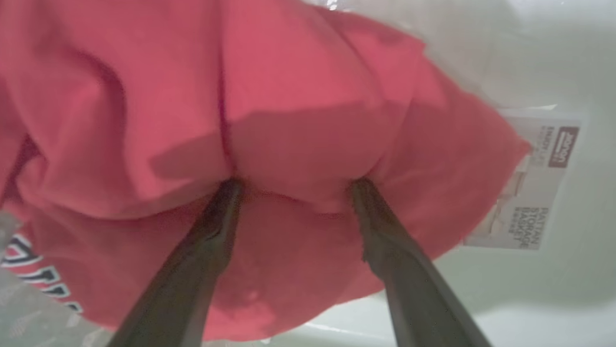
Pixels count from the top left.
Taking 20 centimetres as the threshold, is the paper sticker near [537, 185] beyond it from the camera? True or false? False
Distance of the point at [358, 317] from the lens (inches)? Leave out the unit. 6.4
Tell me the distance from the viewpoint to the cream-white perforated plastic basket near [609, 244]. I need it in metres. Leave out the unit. 0.120
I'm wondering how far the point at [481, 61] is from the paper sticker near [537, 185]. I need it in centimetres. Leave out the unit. 5.8
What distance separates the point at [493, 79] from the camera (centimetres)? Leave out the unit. 10.8
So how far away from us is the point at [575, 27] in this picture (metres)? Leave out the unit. 0.092
